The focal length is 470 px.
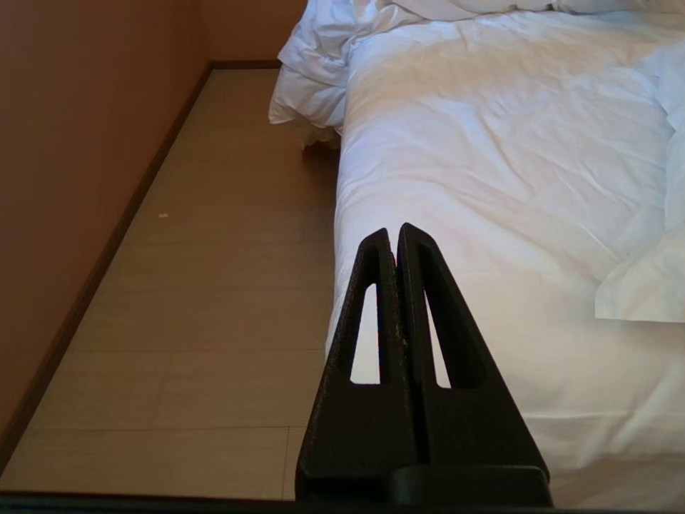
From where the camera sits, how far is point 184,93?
2102 mm

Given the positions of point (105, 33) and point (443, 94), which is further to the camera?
point (105, 33)

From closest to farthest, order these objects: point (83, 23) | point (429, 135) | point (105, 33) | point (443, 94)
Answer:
point (429, 135) < point (443, 94) < point (83, 23) < point (105, 33)

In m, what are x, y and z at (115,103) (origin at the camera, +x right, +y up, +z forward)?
(-0.729, 0.493, 1.491)

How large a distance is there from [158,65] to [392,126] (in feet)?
4.752

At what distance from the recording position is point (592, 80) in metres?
0.869

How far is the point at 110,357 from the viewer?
1.173 meters

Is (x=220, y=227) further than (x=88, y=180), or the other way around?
(x=220, y=227)

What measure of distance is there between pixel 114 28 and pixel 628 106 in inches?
59.32

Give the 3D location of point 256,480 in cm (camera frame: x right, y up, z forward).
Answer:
(-17.7, -45.7, 94.0)

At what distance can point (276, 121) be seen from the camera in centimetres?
134.7

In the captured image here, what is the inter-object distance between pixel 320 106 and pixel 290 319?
1.919ft

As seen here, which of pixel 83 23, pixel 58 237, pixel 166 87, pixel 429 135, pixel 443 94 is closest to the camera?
pixel 429 135

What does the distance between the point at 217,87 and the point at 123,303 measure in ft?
4.578

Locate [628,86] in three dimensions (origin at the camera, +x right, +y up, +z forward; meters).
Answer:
(0.534, 0.318, 0.846)

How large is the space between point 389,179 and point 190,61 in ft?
6.294

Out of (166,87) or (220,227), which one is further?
(166,87)

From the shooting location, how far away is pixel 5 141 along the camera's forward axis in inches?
40.17

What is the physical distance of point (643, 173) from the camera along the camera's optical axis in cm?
63.3

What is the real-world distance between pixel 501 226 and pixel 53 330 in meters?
1.124

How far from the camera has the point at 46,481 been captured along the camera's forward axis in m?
0.969

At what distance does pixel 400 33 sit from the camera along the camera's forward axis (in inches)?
42.23

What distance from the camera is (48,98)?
3.838ft
